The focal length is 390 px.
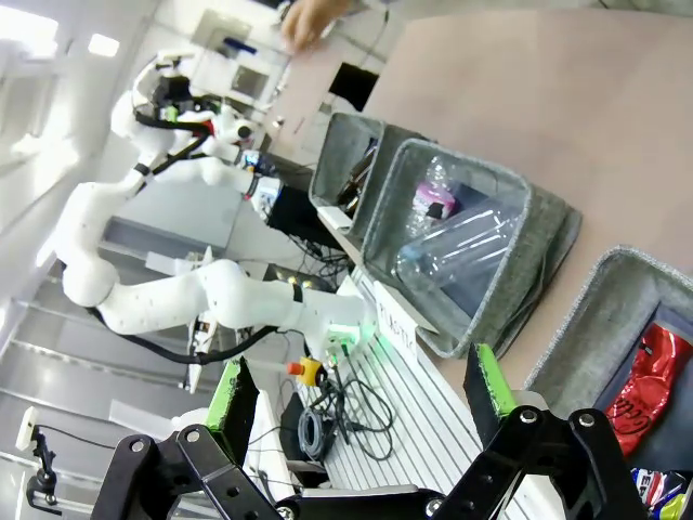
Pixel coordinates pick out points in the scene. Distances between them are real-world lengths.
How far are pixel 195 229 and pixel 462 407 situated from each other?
16.933 ft

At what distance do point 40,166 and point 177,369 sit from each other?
2252 millimetres

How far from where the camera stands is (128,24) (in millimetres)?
3431

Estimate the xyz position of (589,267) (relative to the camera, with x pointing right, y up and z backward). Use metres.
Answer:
(0.271, 0.000, -0.385)

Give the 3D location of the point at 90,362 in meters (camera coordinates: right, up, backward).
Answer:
(-2.242, -0.830, -2.880)

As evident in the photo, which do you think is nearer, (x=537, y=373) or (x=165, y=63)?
(x=537, y=373)

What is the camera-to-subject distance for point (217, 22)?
4415mm

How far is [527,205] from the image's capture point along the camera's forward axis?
1.186 feet

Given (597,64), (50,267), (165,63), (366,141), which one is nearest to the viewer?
(597,64)

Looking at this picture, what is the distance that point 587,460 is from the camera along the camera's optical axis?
0.076 m

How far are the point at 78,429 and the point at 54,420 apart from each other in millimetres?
218

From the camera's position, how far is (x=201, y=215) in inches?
202.83

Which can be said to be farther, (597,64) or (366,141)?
(366,141)

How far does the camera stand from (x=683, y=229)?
29.0 cm

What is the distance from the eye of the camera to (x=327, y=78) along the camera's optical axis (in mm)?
1760

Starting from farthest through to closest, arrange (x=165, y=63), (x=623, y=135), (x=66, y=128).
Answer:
1. (x=66, y=128)
2. (x=165, y=63)
3. (x=623, y=135)

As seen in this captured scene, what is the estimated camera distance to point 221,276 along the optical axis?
34.25 inches

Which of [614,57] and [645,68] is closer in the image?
[645,68]

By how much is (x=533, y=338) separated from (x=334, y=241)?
5.257 ft

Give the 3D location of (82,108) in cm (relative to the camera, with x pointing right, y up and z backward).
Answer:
(-274.7, 164.6, -322.6)

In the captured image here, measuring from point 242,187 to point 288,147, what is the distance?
323 mm

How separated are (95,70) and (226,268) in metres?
3.838

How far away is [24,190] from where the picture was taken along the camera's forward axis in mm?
2449
